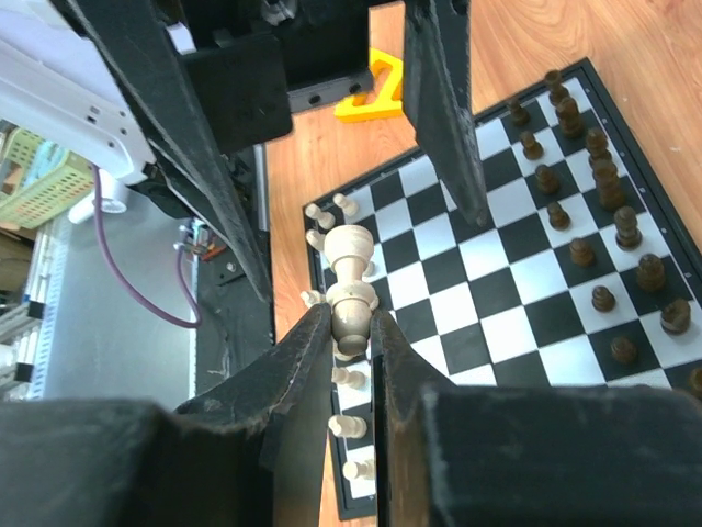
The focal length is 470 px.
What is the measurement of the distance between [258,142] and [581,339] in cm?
26.0

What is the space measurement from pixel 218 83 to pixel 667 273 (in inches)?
12.06

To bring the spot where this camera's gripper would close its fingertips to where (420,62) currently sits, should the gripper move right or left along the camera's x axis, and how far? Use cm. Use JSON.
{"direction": "right", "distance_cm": 2.7}

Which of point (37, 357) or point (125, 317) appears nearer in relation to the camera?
point (125, 317)

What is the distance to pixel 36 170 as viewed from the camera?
41.68 inches

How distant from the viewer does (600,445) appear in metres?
0.031

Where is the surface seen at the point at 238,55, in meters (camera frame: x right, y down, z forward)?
(-0.042, -0.078, 0.177)

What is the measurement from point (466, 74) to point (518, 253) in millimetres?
231

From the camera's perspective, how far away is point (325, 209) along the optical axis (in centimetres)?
51.4

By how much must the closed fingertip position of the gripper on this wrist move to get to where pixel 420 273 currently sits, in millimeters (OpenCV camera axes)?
(62, -8, 270)

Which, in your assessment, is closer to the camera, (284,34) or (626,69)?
(284,34)

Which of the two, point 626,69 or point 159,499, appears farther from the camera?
point 626,69

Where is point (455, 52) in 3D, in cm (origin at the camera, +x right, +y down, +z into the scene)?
(3.8, -7.7, 16.9)

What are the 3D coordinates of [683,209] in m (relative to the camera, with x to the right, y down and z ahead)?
(0.247, -0.040, 0.336)

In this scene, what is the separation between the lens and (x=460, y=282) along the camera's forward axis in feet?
1.296

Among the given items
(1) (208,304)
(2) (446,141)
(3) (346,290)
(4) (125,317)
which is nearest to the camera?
(3) (346,290)

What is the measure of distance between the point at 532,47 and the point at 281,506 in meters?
0.501

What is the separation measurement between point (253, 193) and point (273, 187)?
3.1 cm

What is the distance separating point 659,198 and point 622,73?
13.8 cm

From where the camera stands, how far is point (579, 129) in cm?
37.4

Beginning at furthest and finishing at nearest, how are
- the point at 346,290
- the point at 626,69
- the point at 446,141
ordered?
the point at 626,69 → the point at 446,141 → the point at 346,290

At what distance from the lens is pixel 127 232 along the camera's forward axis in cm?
77.4

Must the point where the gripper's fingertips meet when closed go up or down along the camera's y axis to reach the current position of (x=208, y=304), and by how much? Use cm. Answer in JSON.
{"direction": "down", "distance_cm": 3.4}

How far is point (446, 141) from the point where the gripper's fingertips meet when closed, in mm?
83

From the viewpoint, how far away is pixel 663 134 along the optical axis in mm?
361

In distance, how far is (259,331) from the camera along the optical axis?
535 millimetres

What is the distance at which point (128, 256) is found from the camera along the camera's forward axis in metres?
0.744
